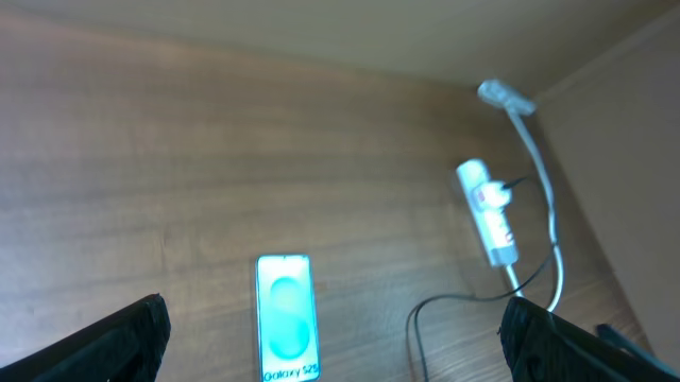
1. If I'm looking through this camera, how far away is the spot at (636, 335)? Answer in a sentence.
The range from the camera to the spot at (636, 335) is 29.8 in.
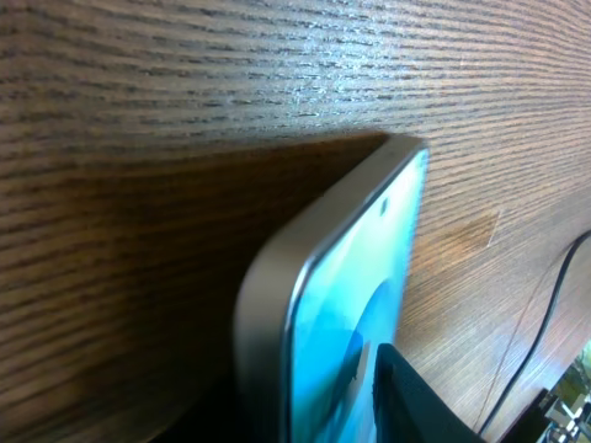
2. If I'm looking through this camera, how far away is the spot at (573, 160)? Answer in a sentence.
The range from the camera to the spot at (573, 160) is 7.8 in.
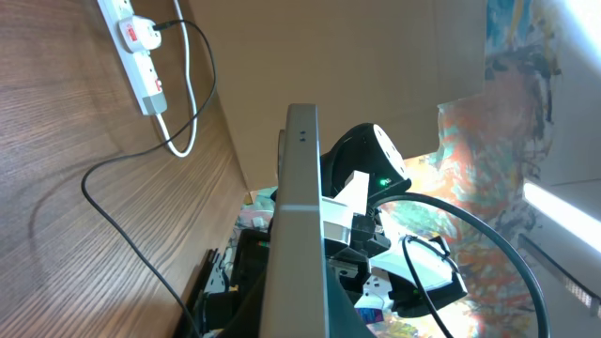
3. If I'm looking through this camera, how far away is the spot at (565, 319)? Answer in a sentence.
The range from the camera to the spot at (565, 319) is 103.1 in.
